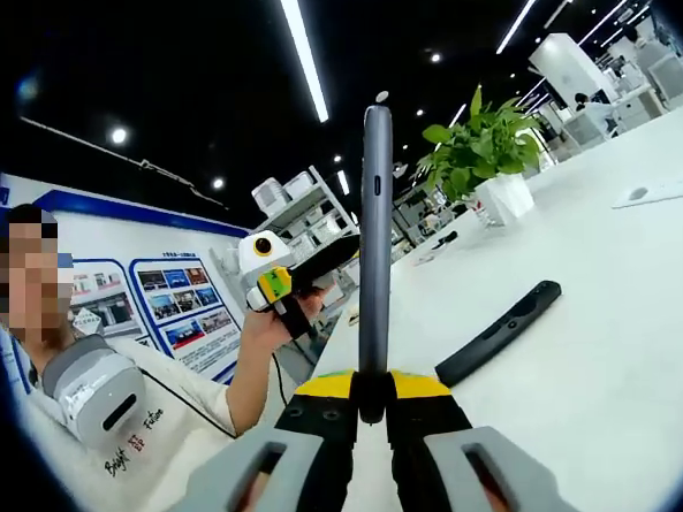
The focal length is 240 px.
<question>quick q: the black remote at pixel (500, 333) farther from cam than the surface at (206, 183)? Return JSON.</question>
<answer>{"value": false}</answer>
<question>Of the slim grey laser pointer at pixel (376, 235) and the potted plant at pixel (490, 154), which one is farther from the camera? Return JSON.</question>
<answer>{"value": "potted plant"}</answer>
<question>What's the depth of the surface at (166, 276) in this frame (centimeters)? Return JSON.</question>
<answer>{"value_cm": 164.8}</answer>
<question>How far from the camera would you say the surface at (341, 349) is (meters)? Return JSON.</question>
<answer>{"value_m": 0.548}</answer>
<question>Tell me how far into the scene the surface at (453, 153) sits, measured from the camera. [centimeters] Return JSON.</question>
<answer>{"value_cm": 53.8}</answer>
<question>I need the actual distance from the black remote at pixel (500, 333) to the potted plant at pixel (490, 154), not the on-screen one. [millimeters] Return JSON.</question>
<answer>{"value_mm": 419}</answer>
